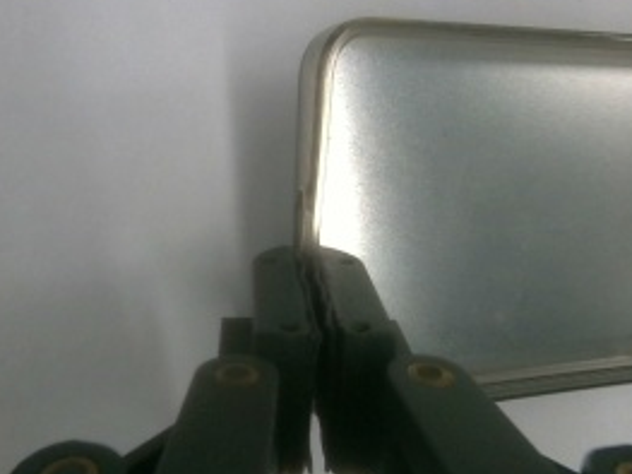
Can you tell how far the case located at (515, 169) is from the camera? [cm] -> 11.7 centimetres
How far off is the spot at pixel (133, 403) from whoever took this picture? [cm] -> 12.1 centimetres
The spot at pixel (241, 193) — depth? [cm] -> 12.2 centimetres
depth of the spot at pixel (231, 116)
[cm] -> 11.9 centimetres
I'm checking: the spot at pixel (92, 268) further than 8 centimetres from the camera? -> yes
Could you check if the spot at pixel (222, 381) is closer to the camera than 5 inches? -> yes
